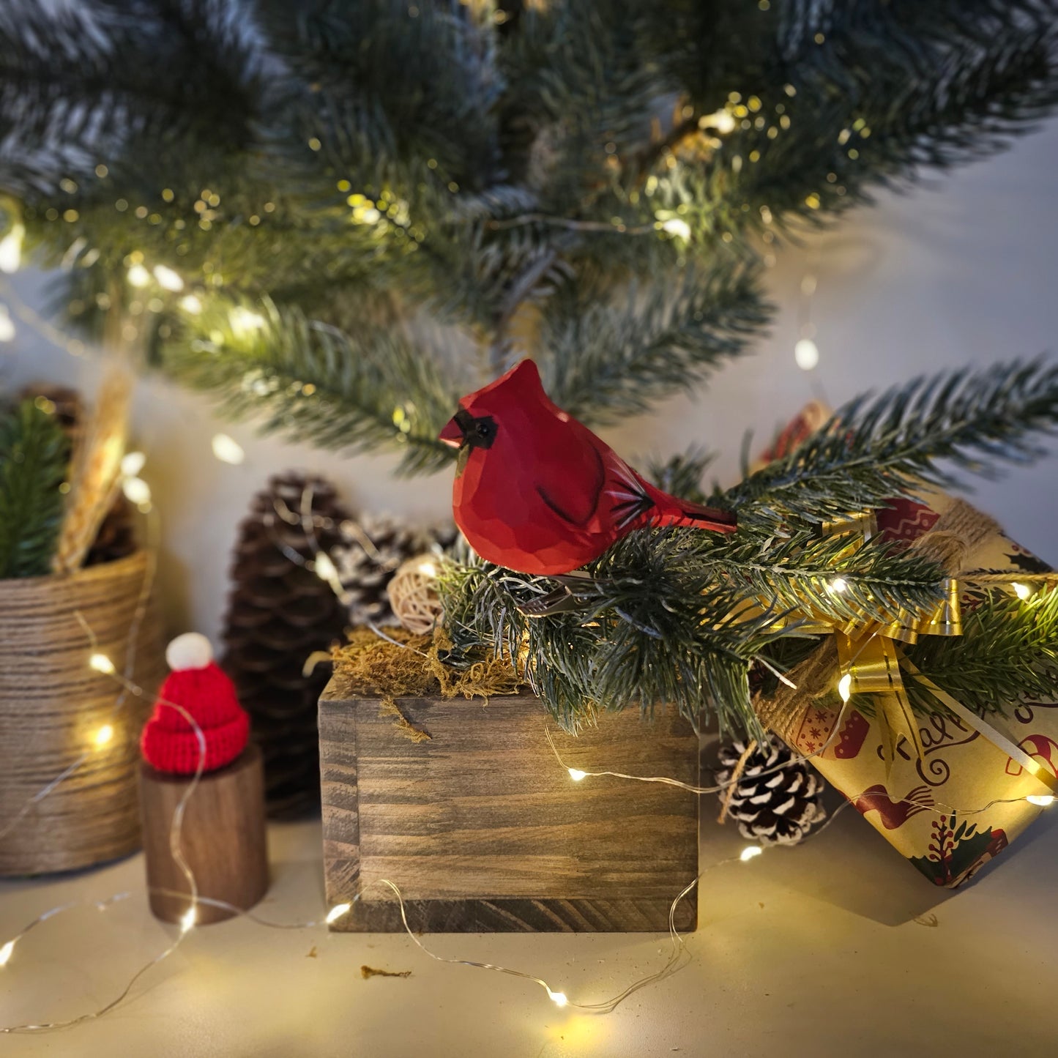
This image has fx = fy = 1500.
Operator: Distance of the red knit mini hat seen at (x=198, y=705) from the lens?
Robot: 55.9 cm
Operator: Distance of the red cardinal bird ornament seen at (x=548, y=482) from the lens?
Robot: 46.9 cm
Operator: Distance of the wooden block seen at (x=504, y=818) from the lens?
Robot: 52.6 cm
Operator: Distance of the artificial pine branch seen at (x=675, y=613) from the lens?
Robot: 47.0 cm
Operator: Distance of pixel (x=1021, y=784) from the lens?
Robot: 52.7 cm
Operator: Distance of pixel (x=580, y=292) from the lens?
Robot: 68.9 cm
